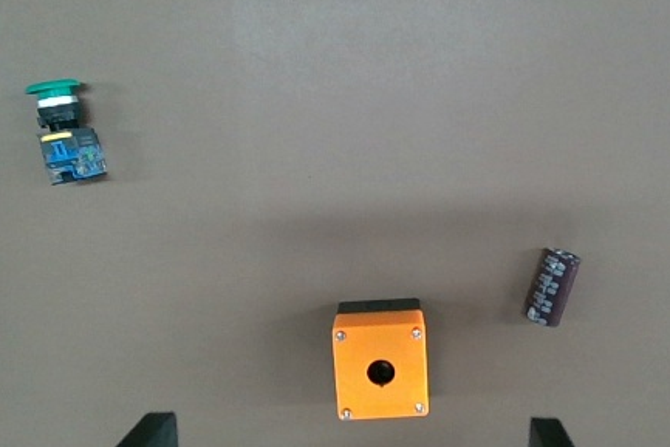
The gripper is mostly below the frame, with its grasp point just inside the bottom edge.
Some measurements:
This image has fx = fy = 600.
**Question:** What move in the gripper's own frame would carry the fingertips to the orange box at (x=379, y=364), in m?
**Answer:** 0.001 meters left; 0.098 meters down; 0.310 meters forward

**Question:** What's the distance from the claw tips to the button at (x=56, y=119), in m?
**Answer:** 0.409 meters

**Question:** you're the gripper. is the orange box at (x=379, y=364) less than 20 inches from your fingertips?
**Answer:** Yes

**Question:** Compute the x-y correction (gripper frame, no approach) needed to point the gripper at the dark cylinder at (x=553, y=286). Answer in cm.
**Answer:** 14.2 centimeters right; 3.9 centimeters down

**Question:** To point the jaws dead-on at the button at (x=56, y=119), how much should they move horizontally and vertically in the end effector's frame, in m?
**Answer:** 0.249 meters left; 0.098 meters up

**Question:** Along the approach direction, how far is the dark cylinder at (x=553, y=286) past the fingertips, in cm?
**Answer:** 32.9 centimeters

